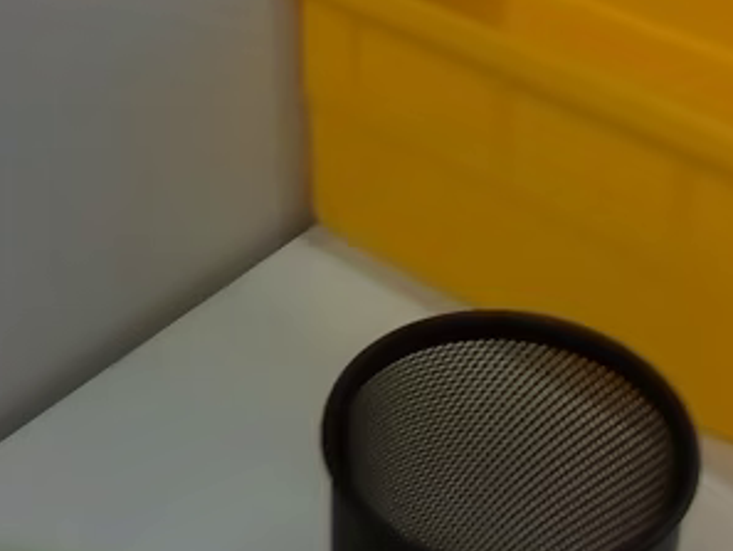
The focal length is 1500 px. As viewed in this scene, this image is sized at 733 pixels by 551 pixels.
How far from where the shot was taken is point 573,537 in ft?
1.273

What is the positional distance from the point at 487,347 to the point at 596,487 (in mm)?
43

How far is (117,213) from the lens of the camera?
479mm

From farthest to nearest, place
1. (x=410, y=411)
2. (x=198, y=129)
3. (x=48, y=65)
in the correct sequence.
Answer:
(x=198, y=129), (x=48, y=65), (x=410, y=411)

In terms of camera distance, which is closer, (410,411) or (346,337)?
(410,411)

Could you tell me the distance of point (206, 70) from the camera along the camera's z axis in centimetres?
48.5

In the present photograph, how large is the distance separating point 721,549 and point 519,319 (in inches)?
4.84

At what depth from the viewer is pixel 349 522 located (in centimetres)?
32.8

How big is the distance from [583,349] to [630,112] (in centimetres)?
8.5

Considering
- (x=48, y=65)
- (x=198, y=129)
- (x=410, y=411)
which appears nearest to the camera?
(x=410, y=411)

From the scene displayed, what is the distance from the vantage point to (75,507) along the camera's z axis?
0.452m

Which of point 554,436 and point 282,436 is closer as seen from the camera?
point 554,436

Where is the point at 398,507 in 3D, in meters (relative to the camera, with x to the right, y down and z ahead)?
(0.008, 0.060, 0.391)

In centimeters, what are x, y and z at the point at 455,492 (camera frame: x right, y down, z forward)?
(2.3, 5.6, 39.5)

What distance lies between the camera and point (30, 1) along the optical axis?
41.2cm

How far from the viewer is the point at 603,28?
573 millimetres

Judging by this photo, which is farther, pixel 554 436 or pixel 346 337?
pixel 346 337

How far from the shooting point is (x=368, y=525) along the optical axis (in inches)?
12.59

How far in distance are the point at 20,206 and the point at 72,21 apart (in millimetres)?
58

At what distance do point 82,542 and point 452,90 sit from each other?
17.7cm

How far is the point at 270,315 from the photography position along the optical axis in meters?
0.523

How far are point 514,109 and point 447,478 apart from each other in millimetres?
122

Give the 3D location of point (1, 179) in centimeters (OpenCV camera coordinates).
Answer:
(-10.6, -2.8, 43.2)
